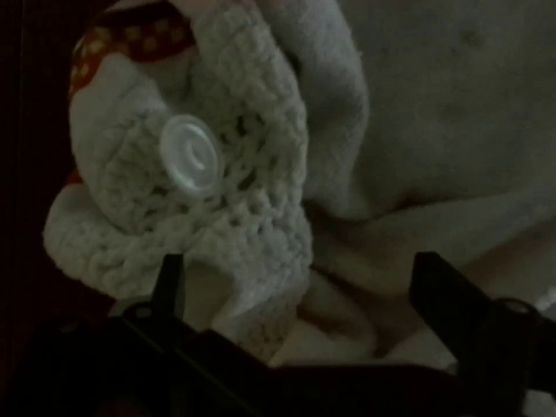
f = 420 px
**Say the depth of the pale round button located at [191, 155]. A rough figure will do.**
16 cm

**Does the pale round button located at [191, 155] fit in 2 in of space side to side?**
yes

